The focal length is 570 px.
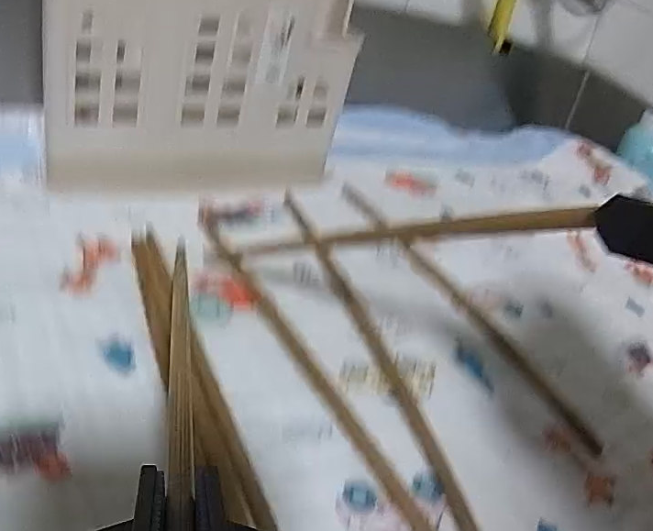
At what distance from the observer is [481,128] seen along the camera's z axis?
633mm

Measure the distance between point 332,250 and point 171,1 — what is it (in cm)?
16.9

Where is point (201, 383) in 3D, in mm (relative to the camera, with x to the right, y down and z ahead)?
(-52, 50, 230)

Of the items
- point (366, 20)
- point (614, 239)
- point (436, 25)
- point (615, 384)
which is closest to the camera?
point (614, 239)

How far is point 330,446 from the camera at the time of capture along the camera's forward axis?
0.736ft

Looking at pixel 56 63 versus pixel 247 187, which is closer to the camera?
pixel 56 63

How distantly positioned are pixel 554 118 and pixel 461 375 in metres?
0.53

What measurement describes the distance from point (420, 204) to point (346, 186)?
5.9cm

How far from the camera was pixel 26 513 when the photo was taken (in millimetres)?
159

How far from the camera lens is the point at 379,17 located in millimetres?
481

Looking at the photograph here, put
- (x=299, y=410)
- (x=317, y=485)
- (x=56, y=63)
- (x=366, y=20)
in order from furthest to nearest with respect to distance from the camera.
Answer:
(x=366, y=20)
(x=56, y=63)
(x=299, y=410)
(x=317, y=485)

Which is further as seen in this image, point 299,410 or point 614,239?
point 299,410

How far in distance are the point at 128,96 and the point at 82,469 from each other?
20.8cm

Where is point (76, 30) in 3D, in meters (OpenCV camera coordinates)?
(-0.123, -0.129, 0.261)

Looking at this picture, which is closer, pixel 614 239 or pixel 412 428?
pixel 614 239

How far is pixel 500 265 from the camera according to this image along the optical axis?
0.39m

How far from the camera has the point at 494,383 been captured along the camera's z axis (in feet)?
0.93

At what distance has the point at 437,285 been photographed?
0.34m

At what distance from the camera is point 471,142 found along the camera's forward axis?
58.3 cm

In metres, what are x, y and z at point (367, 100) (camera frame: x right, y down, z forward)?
(0.044, -0.157, 0.528)

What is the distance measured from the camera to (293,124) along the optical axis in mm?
358

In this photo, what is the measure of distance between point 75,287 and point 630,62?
70.7 centimetres

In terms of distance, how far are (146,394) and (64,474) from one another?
5.0 centimetres
